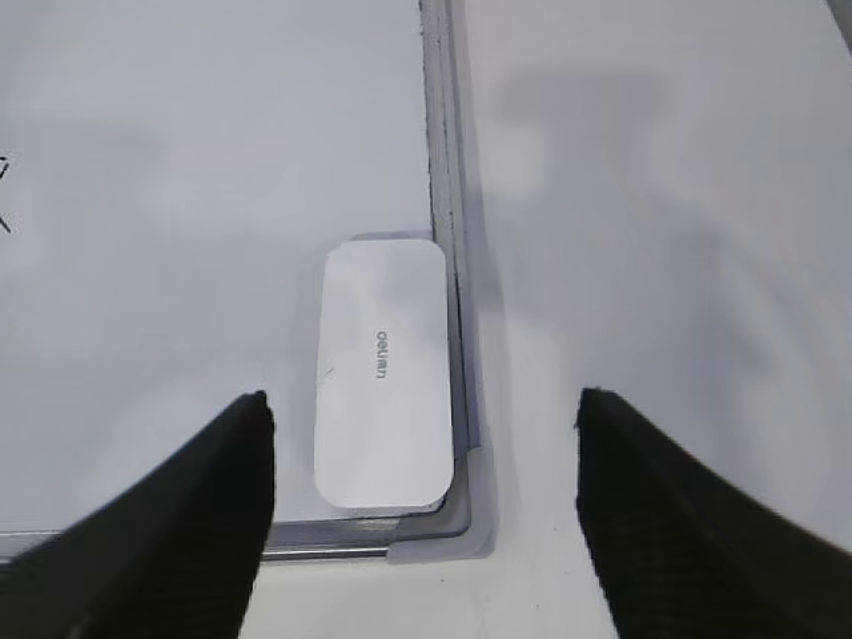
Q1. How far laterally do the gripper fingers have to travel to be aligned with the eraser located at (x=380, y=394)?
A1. Left by 1.7 centimetres

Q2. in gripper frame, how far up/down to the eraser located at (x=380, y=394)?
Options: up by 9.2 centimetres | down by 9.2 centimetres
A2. down by 9.2 centimetres

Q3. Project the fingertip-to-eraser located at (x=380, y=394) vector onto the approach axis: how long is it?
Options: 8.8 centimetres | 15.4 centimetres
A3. 15.4 centimetres

